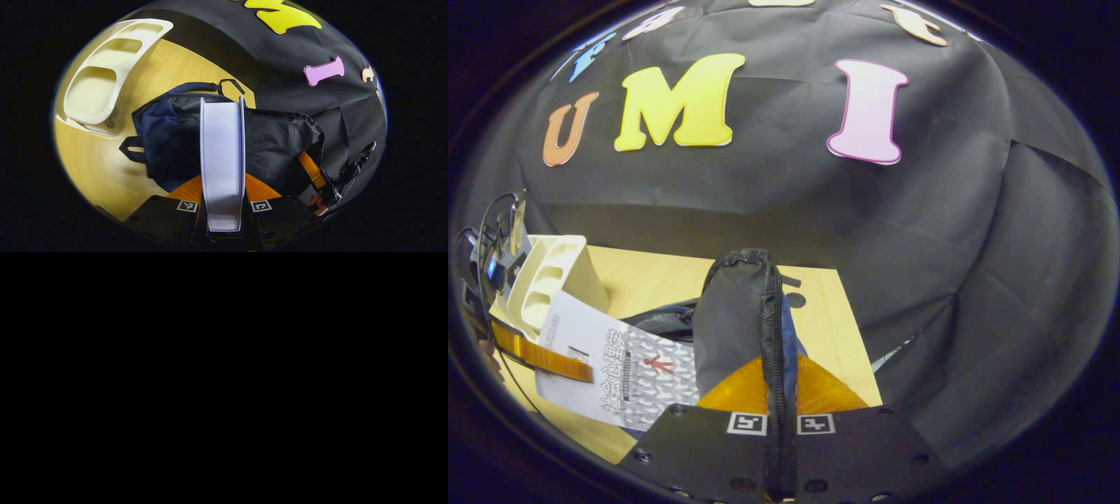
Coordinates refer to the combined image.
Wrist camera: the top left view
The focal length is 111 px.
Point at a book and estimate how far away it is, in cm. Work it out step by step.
Location: (222, 164)
Opposite edges: (200, 164), (245, 164)
Span in the image = 245 - 200 = 45 px
Actual span ~ 4.2 cm
Depth = focal length * actual span / span in the image = 111 * 4.2 / 45 = 10.4 cm
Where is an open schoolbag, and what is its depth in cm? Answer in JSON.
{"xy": [276, 147], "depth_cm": 22.1}
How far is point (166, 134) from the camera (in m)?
0.21
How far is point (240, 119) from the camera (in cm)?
10.6
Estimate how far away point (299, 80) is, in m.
0.44
